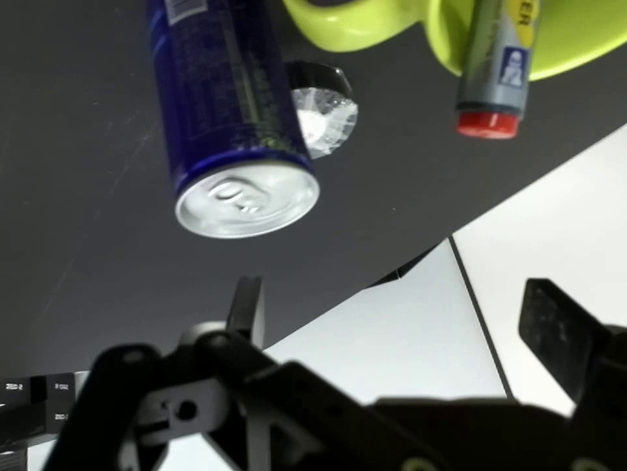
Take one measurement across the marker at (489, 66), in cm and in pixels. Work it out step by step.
Actual size ≈ 1.9 cm
Opposite edges: (463, 62), (529, 72)
Size in the image = √((529 - 463)² + (72 - 62)²) = 67 px
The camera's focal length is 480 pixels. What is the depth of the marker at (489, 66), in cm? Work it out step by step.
Distance = focal length × actual size / size in the image = 480 × 1.9 / 67 = 13.6 cm
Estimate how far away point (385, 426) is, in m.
0.078
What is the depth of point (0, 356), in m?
0.611
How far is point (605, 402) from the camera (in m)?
0.087
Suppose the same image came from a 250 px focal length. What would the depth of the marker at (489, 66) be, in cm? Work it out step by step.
Distance = focal length × actual size / size in the image = 250 × 1.9 / 67 = 7.1 cm
